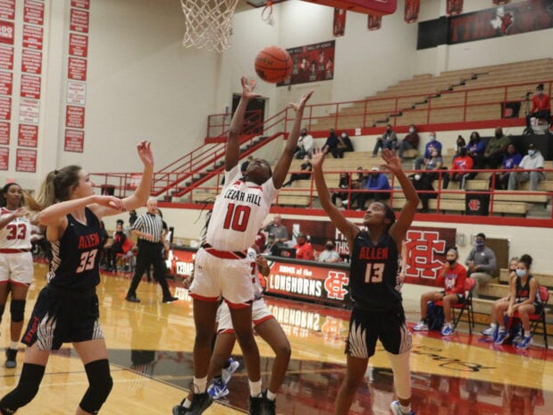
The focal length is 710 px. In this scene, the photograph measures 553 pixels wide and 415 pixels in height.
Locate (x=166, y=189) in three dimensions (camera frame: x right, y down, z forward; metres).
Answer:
(-3.95, -0.66, 25.64)

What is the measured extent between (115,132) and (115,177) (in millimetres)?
1828

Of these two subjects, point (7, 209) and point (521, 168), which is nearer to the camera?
point (7, 209)

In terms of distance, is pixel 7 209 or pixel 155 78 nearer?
pixel 7 209

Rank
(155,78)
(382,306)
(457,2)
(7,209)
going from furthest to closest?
(155,78), (457,2), (7,209), (382,306)

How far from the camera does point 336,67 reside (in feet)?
93.4

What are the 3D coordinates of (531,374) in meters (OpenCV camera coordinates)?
(3.19, 2.09, 8.94)

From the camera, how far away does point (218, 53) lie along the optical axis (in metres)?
29.7

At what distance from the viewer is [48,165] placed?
26286 mm

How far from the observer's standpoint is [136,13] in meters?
28.1

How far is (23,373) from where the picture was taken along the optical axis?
451 centimetres

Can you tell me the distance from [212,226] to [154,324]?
20.0ft

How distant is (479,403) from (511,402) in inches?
16.7

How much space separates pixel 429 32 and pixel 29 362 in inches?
1042

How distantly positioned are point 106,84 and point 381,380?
22.2m

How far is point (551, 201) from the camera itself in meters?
15.5

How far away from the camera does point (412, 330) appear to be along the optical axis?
40.1ft

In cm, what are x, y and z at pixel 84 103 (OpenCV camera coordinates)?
(-732, -397, 2718)

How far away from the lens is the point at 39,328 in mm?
4585

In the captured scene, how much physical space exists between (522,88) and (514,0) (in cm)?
503

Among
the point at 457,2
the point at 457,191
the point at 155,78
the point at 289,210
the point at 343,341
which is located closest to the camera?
the point at 343,341

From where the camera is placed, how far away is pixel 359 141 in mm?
23634

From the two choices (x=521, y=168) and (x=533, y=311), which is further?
(x=521, y=168)
